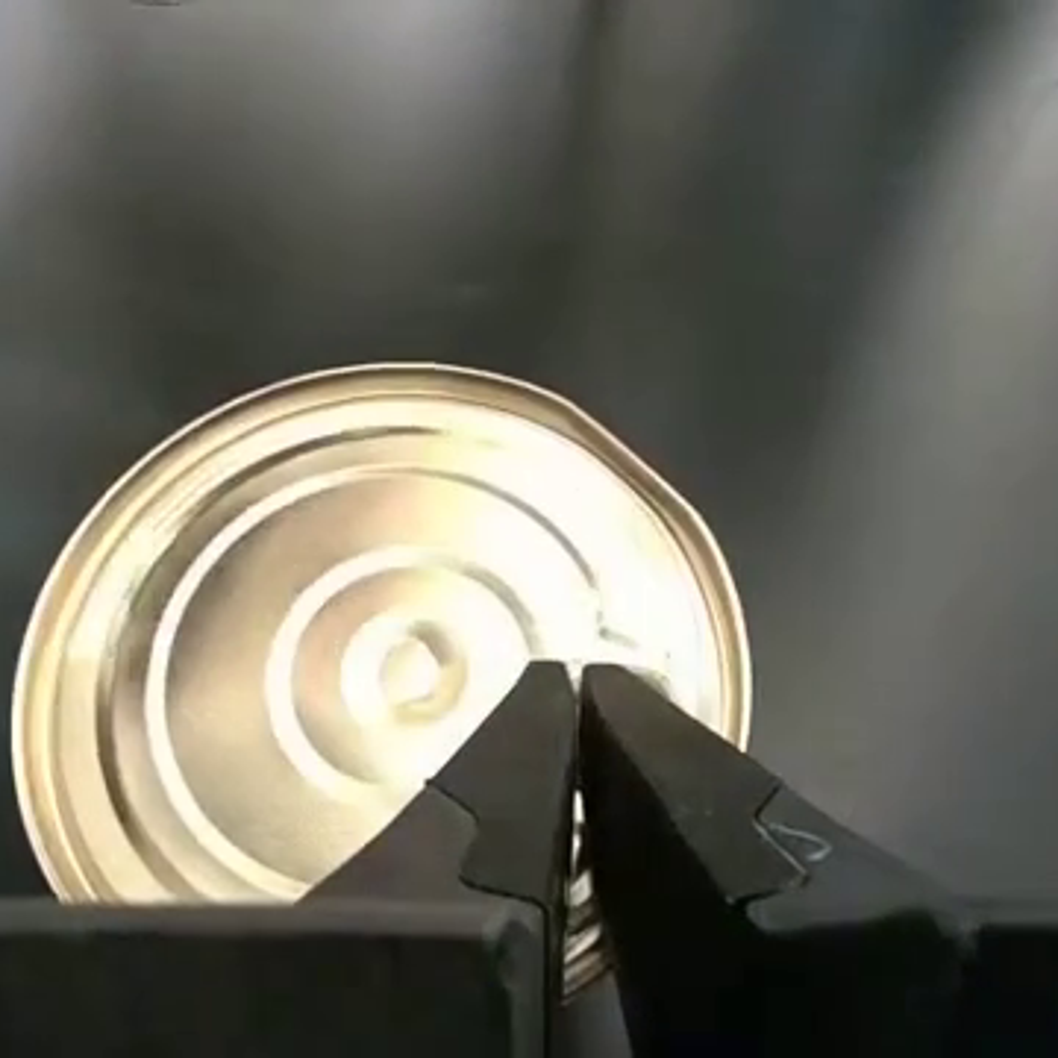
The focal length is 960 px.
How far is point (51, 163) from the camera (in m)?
0.209
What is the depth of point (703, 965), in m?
0.064
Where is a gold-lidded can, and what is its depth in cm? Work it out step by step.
Position in the image: (395, 530)
Opposite edges: (12, 734), (685, 504)
Apparent span = sqrt((685 - 12)**2 + (734 - 504)**2) = 711 px
Actual span ~ 9.0 cm
Distance from the camera = focal length * actual span / apparent span = 960 * 9.0 / 711 = 12.2 cm
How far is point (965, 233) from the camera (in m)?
0.194
